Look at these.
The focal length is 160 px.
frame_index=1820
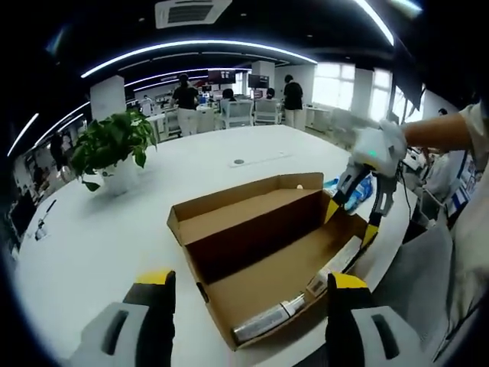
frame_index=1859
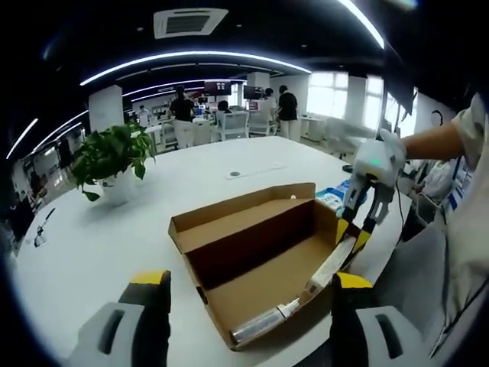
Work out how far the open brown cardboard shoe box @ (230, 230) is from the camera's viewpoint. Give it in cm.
Looks like 27.6cm.
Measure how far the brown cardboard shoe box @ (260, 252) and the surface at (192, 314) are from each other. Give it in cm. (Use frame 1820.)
Looks like 17.2cm.
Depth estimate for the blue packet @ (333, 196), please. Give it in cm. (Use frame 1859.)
Roughly 45.6cm from the viewpoint.
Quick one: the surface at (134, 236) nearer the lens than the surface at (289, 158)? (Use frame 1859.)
Yes
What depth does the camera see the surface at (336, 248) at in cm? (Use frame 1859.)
Looks like 24.5cm.
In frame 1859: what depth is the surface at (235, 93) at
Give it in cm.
That's 551.6cm.
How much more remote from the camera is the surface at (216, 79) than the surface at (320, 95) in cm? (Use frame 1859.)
91.0cm.
